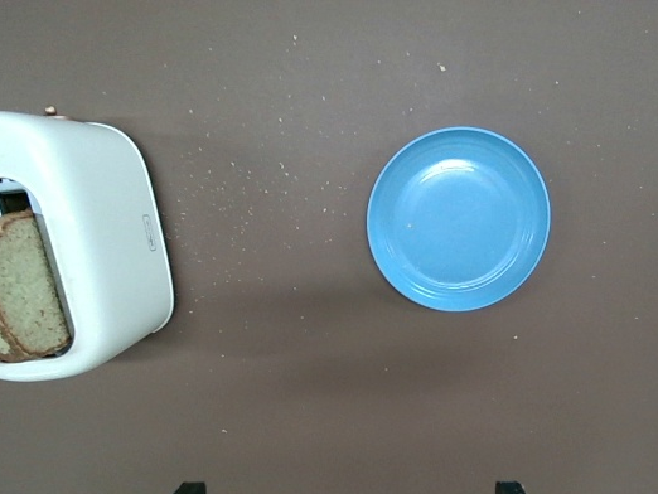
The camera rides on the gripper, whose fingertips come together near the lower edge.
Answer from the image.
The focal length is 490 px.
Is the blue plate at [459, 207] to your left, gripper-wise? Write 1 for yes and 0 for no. 0
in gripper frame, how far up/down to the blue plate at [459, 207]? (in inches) up 5.5
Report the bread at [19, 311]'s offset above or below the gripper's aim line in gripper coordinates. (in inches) up 1.7
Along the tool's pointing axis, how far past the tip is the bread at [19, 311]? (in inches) 7.7
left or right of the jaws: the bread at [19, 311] left
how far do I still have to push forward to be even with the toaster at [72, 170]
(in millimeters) 245
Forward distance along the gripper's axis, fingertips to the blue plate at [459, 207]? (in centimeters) 38.9
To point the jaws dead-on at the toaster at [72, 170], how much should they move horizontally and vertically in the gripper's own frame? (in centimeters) left 24.5, then up 15.3
